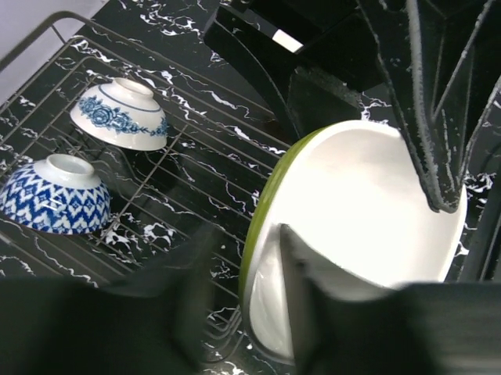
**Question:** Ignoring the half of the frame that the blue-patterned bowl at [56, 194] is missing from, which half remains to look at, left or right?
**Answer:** left

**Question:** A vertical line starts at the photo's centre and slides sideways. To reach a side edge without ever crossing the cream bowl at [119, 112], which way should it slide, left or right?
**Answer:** right

